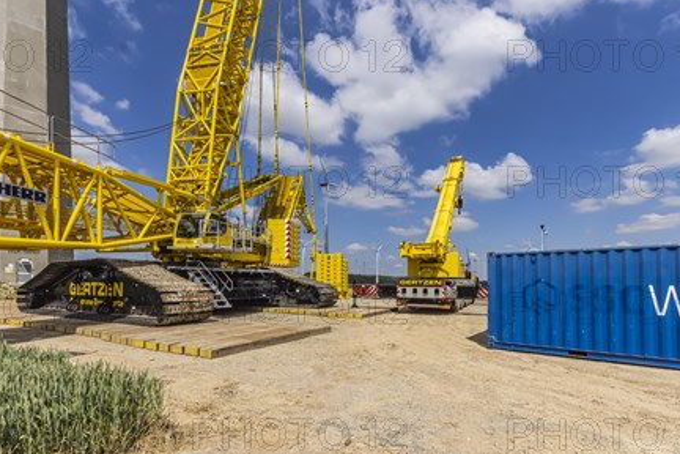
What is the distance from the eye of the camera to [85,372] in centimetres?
450

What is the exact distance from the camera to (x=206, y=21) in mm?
16562

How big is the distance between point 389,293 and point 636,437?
77.6 ft

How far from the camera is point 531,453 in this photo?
14.6ft

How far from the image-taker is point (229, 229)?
15.0 meters

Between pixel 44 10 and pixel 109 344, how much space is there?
74.1ft

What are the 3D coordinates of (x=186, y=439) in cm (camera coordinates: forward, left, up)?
(457, 168, -232)

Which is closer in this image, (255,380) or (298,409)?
(298,409)

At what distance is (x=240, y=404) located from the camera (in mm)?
5847

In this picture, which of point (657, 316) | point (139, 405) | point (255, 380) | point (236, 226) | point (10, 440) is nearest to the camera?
point (10, 440)

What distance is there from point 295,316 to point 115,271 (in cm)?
622

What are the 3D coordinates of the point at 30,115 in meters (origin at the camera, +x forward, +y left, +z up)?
(22.72, 16.77, 6.00)

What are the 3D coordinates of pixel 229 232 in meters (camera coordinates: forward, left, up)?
(14.91, 3.97, -0.21)

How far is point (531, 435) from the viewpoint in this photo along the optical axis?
16.1 ft

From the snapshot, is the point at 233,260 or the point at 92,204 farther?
the point at 233,260

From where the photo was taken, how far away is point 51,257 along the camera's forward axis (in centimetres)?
2314

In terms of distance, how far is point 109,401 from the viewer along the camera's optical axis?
415 cm

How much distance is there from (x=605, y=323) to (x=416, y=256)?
9068 mm

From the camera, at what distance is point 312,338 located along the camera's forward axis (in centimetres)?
1123

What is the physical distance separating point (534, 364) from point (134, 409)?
7.98 metres

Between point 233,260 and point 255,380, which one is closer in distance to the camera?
point 255,380

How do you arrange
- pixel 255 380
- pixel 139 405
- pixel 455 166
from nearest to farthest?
pixel 139 405 → pixel 255 380 → pixel 455 166

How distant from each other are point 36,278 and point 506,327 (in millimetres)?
14291
